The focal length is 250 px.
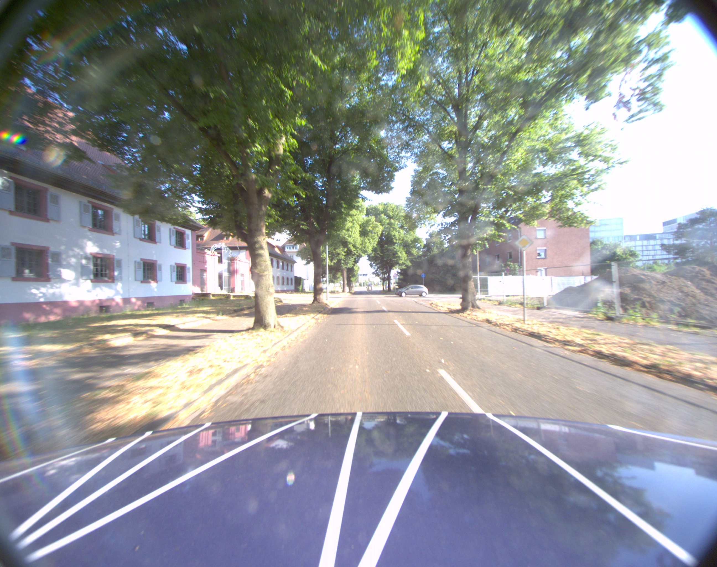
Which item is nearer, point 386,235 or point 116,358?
point 116,358

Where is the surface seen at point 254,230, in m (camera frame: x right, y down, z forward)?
(-3.11, -1.63, 7.40)

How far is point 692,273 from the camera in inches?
555

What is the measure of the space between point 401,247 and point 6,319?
41887mm

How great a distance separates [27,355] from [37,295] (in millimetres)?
10327

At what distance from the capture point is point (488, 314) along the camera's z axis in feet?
38.2

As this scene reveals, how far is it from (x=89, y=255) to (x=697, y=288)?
109 ft

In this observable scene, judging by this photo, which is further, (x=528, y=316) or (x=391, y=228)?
(x=391, y=228)

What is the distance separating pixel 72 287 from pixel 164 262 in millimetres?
6479

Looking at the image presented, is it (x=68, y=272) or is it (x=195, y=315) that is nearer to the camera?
(x=195, y=315)

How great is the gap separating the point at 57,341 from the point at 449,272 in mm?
39471

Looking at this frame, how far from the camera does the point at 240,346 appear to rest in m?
6.43

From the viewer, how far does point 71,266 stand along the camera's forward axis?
13.3 metres

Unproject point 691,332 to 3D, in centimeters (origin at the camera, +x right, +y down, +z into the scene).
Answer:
(902, 127, 685)

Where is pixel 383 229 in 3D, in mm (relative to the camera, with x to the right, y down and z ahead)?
(4192, -10259, 45469)

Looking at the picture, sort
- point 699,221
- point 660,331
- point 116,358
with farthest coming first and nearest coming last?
point 699,221
point 660,331
point 116,358

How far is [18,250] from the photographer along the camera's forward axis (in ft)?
36.9

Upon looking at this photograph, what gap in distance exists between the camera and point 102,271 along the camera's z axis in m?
17.3

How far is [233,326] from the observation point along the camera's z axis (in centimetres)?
980

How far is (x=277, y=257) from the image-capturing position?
45.4m

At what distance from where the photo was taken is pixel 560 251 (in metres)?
34.4

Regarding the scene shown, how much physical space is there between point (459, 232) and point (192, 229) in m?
22.7

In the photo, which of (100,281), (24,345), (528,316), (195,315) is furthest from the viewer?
(100,281)
